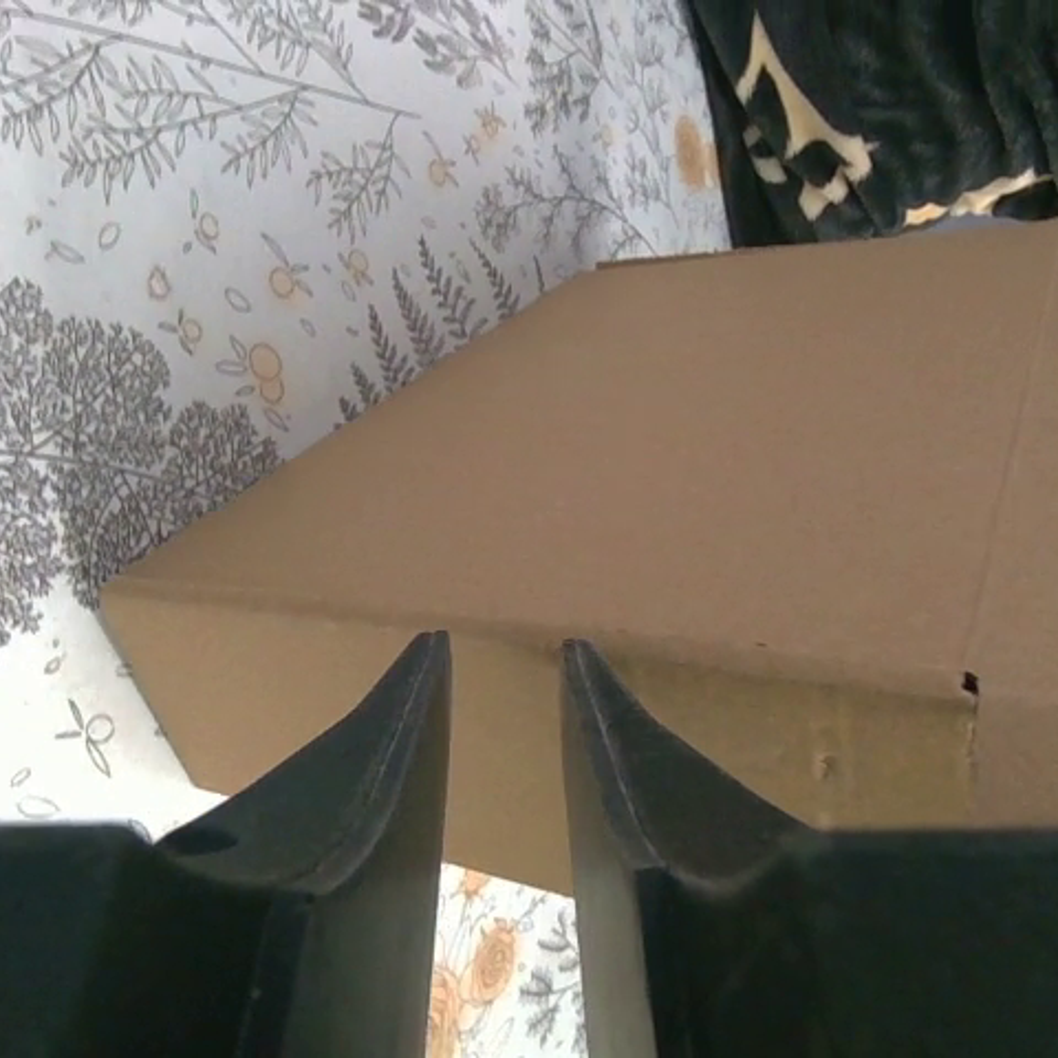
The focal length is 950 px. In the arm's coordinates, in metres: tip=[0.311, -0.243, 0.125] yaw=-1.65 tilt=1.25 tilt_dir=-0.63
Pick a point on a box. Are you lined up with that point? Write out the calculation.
Box: at (970, 501)
Where the gripper would land, going straight down: (72, 640)
Error right in the image ≈ 0.063 m
Error up in the image ≈ 0.028 m
Image right, in the arm's axes = (cos(yaw), sin(yaw)) = (cos(-1.65), sin(-1.65)) = (-0.079, -0.997)
Image up, in the arm's axes = (-sin(yaw), cos(yaw)) = (0.997, -0.079)
Move = error right × image right + error up × image up = 0.063 × (-0.079, -0.997) + 0.028 × (0.997, -0.079) = (0.023, -0.065) m
Target = tip + move = (0.311, -0.243) + (0.023, -0.065) = (0.334, -0.308) m
Distance to move = √(0.023² + (-0.065)²) = 0.069 m
Lined up (within 0.02 m)? 0.069 ≥ 0.02, so no
